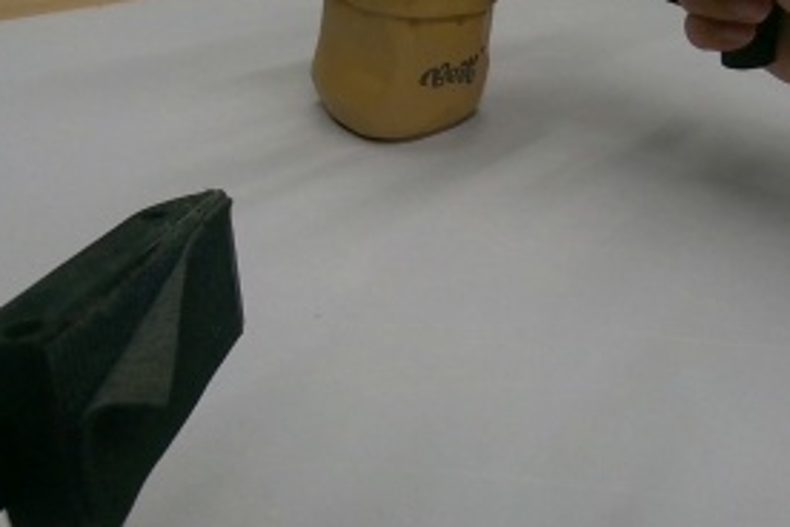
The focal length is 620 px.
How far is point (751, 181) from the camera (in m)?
0.31
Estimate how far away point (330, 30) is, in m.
0.27
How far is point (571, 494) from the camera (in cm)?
16.3
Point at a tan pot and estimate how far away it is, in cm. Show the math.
Pixel: (402, 50)
Edges: (321, 25), (488, 45)
Size in pixels = √((488 - 321)² + (45 - 25)²) = 168 px
True size ≈ 7.6 cm
Depth = focal length × true size / size in pixels = 620 × 7.6 / 168 = 28.0 cm
